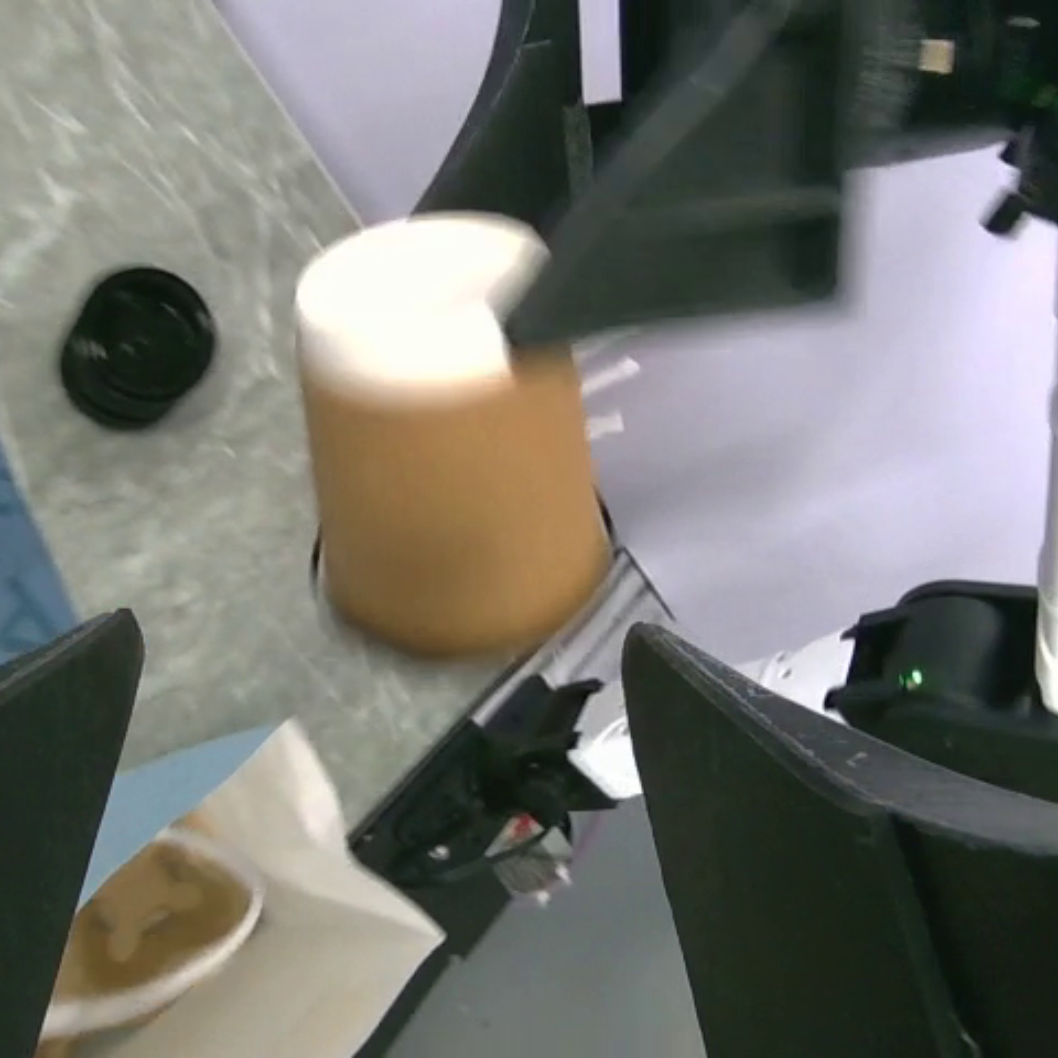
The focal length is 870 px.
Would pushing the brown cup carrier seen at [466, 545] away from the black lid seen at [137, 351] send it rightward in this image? yes
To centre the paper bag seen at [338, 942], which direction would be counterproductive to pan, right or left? right
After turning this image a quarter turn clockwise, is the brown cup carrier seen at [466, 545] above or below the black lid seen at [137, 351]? below
